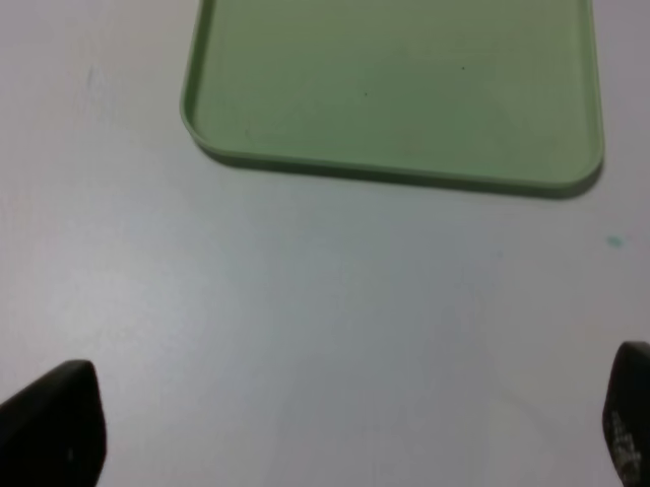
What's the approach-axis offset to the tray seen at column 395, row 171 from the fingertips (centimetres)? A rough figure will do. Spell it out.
Twenty-six centimetres
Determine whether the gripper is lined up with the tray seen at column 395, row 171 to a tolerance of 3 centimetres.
No
